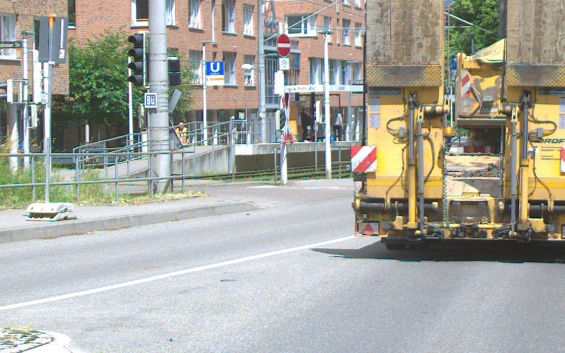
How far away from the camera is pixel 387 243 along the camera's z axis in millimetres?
24465

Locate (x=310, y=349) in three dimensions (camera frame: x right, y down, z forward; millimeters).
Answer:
(189, 1186, 13138)

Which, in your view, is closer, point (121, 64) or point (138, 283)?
point (138, 283)

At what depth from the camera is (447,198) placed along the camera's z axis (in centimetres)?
2060

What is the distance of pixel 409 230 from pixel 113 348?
8254 millimetres

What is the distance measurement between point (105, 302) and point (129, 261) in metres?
4.44

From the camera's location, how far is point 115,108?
3065 inches

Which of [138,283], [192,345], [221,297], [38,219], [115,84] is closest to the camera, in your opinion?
[192,345]

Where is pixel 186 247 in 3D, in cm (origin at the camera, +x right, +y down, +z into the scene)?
(-117, 86, 2334)

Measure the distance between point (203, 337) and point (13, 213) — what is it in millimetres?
14317

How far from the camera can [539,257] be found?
73.2ft

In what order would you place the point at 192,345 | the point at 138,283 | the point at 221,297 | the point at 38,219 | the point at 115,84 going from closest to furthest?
the point at 192,345 < the point at 221,297 < the point at 138,283 < the point at 38,219 < the point at 115,84

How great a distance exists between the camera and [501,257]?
22399mm

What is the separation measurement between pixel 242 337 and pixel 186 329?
0.72 m

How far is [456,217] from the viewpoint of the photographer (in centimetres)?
2071

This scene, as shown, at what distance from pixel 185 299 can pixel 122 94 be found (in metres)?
60.6

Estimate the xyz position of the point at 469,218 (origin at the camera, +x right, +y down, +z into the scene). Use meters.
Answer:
(2.02, 0.45, 20.79)

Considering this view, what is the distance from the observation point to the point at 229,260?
20979mm

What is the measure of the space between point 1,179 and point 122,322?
56.0ft

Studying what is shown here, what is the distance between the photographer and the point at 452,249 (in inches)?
922

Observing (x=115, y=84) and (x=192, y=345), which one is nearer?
(x=192, y=345)

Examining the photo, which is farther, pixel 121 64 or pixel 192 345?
pixel 121 64

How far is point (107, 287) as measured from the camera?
1773 centimetres
